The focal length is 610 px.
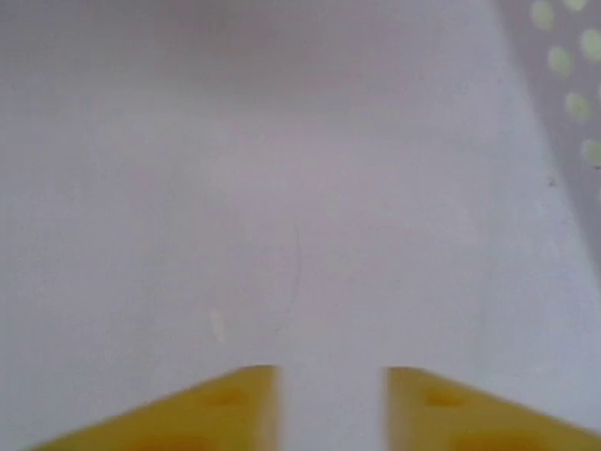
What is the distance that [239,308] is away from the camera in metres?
0.175

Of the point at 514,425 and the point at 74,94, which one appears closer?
the point at 514,425

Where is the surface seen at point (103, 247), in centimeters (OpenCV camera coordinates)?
(-5.4, 0.6, 17.0)

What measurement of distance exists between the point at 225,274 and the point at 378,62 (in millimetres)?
78

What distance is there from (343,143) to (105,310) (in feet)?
0.269

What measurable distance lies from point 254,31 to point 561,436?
14.1 cm

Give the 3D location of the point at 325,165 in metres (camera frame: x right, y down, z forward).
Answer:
(0.007, -0.018, 0.180)

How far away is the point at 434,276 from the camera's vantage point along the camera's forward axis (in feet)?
0.604

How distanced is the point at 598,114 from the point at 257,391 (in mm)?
137

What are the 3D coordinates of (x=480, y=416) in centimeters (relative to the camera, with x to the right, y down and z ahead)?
(2.2, 2.3, 7.5)

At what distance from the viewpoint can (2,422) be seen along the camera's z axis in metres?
0.166

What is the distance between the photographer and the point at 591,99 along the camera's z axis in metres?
0.170

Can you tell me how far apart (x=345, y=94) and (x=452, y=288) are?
2.64 inches

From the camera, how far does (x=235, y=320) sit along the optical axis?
17.5cm

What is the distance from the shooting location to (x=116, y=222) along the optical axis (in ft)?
0.561

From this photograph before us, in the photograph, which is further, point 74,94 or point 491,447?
point 74,94

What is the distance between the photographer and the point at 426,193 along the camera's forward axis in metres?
0.184

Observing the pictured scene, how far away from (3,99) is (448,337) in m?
0.144

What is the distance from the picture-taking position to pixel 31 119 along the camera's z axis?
168 millimetres

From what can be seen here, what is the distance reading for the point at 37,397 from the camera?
0.549 ft

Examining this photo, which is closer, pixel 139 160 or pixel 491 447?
pixel 491 447
